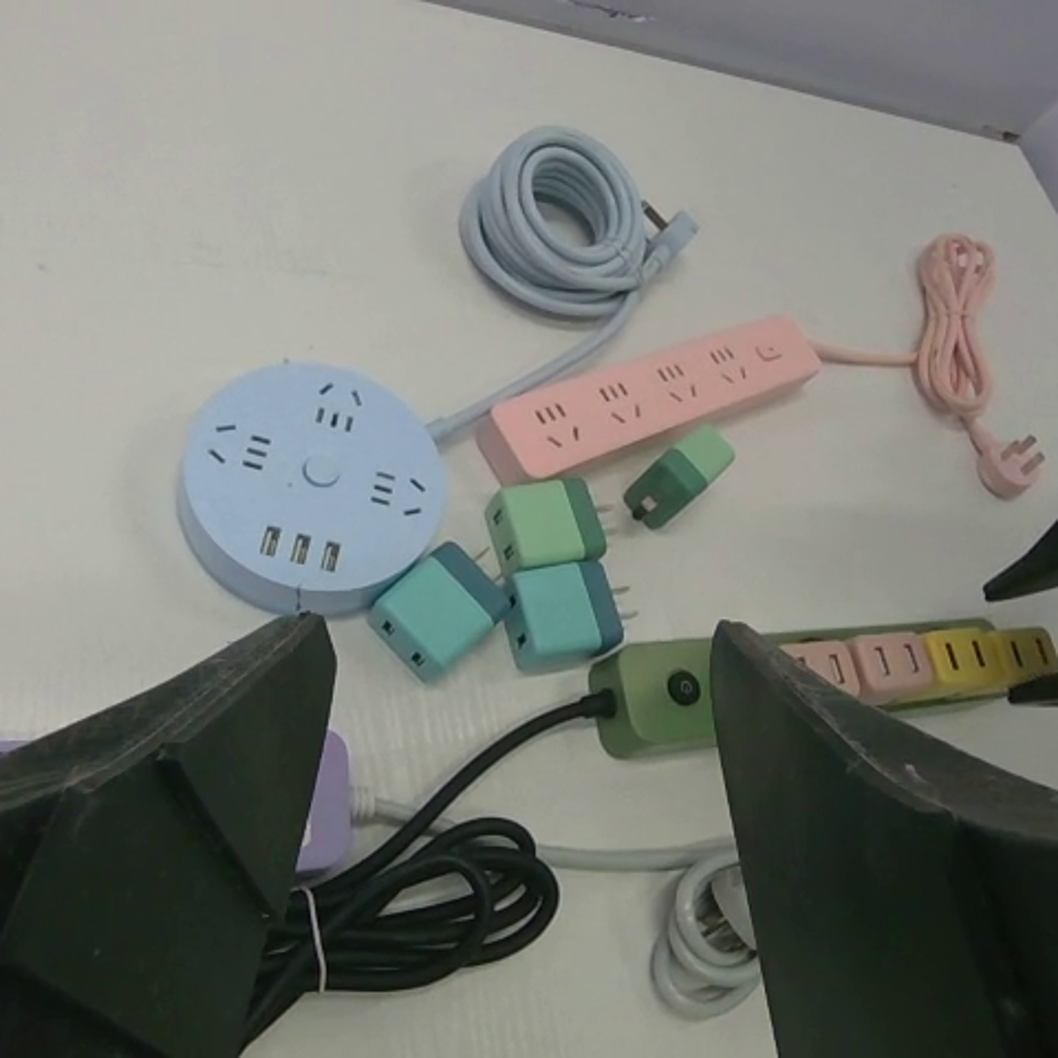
A lid slides in horizontally and hides the round blue socket only after hiding the pink power strip. From which side of the image does it enter: right or left?
right
If the pink power strip is nudged a bit to the left in the camera view, does the horizontal gap between it and the round blue socket shrink?
yes
